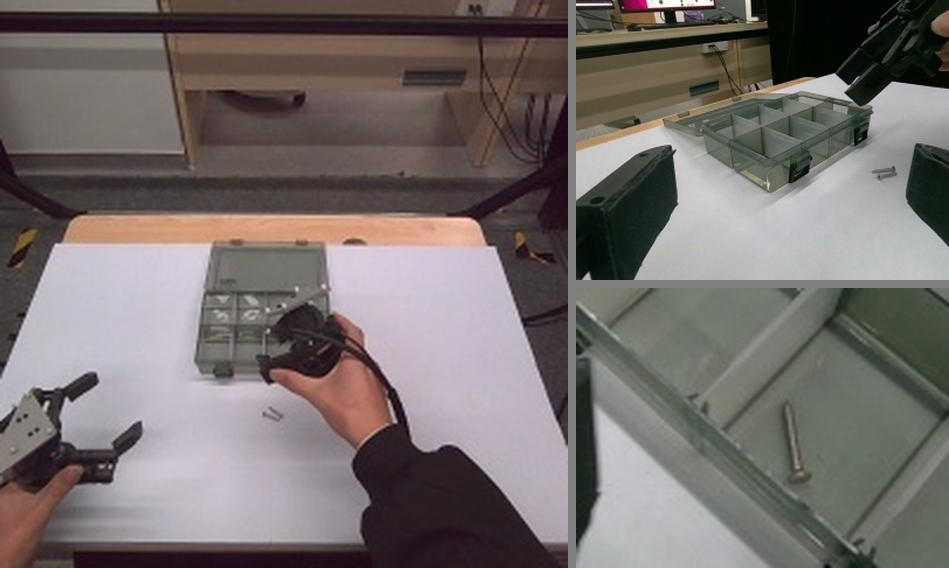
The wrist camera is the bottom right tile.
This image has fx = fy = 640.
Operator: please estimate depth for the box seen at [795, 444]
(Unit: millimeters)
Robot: Depth: 184 millimeters.
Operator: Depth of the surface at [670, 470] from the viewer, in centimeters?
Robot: Roughly 18.0 centimeters from the viewpoint.
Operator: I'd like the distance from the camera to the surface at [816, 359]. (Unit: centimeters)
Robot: Its depth is about 19.3 centimeters.
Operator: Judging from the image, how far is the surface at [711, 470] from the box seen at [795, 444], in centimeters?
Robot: That's roughly 2.5 centimeters.
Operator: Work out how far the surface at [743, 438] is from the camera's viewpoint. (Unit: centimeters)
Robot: Its depth is about 18.4 centimeters.
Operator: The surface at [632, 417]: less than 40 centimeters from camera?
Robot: yes
